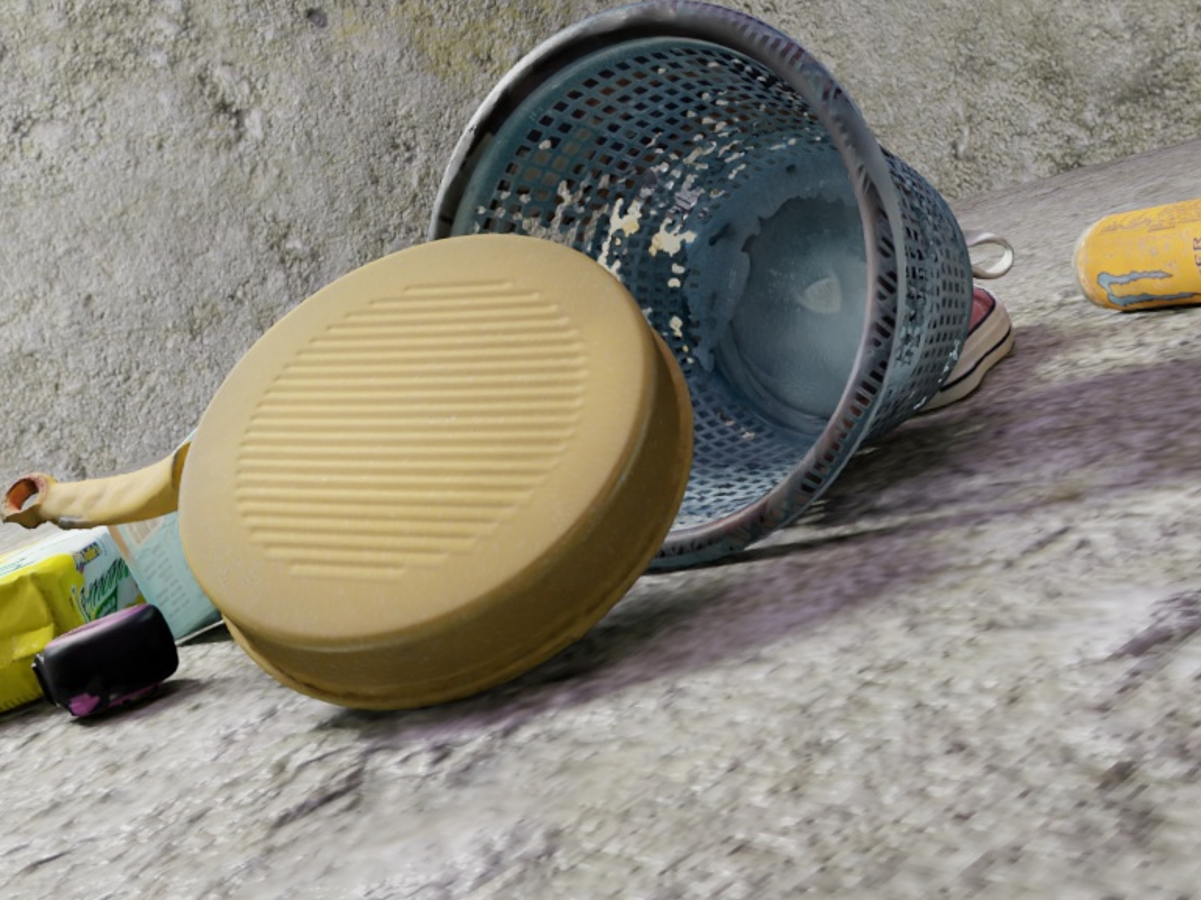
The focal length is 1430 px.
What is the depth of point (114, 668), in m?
0.63
